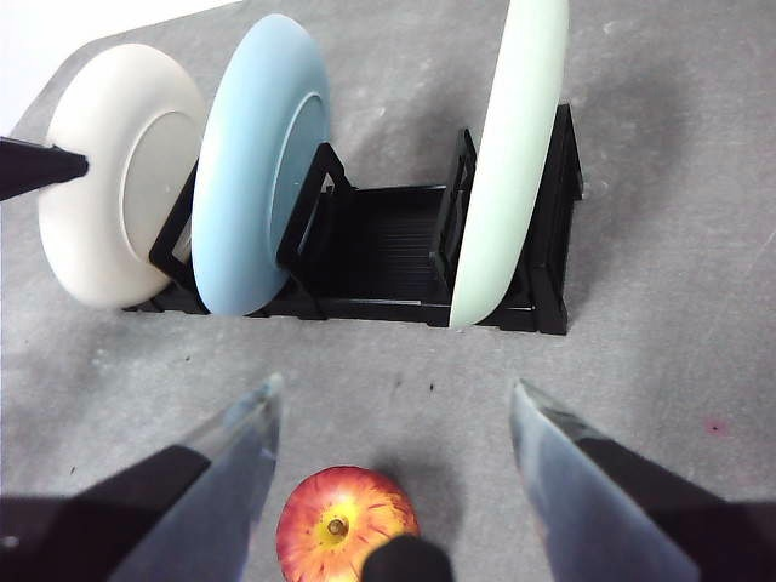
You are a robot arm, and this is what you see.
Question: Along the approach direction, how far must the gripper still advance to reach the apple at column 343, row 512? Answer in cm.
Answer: roughly 10.0 centimeters

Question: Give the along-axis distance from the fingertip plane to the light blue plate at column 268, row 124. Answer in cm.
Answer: roughly 19.0 centimeters

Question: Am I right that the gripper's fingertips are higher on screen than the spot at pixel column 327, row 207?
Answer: no

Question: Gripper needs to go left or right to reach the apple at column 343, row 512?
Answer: left

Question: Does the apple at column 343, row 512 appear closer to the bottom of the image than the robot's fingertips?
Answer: yes

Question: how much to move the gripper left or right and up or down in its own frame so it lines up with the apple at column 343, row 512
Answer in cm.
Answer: 2.7 centimeters left and 13.1 centimeters down

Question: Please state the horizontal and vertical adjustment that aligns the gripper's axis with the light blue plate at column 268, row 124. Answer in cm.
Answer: 6.8 centimeters left and 4.9 centimeters up

